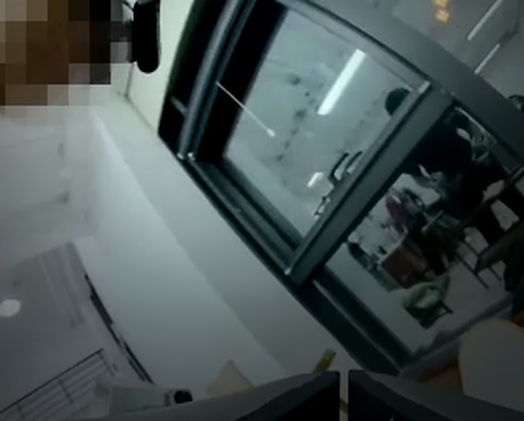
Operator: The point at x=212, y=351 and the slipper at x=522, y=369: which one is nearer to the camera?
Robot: the slipper at x=522, y=369
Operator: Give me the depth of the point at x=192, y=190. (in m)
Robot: about 1.248 m
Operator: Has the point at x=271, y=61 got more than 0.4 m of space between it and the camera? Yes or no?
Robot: yes
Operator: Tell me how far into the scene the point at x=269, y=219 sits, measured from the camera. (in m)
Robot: about 1.206 m
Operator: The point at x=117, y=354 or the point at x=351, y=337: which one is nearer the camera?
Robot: the point at x=351, y=337
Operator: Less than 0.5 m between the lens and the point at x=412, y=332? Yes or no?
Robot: no
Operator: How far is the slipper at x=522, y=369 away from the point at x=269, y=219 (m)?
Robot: about 1.089 m
